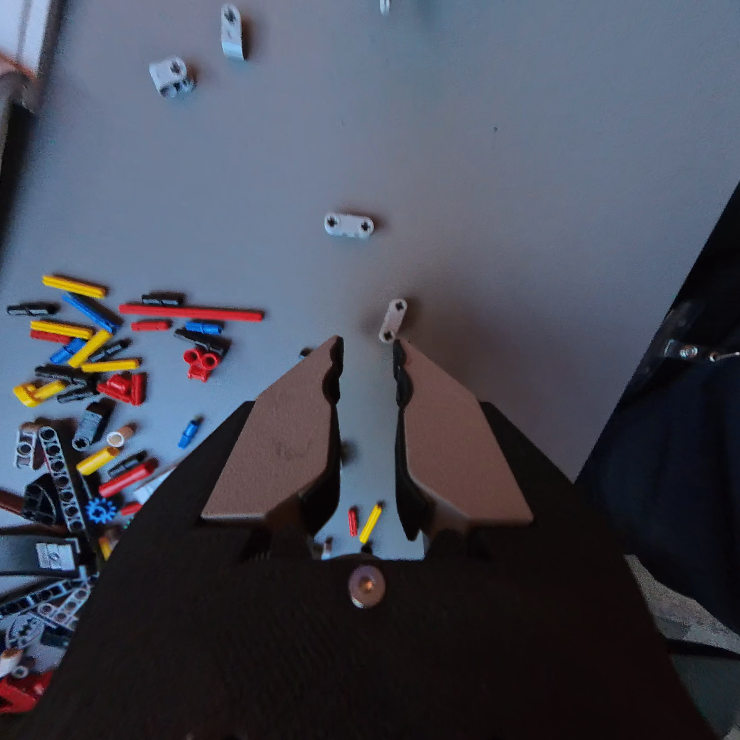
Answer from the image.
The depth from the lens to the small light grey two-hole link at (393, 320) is 16.0 cm.
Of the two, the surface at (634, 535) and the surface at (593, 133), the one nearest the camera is the surface at (593, 133).
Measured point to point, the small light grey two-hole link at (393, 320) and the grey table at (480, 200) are 7.8 cm apart.
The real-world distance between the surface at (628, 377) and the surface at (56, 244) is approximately 31.3 cm.
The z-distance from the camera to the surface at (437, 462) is 7.5 cm.
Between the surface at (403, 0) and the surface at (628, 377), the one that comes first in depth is the surface at (403, 0).
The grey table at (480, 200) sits 16.2 cm from the camera.
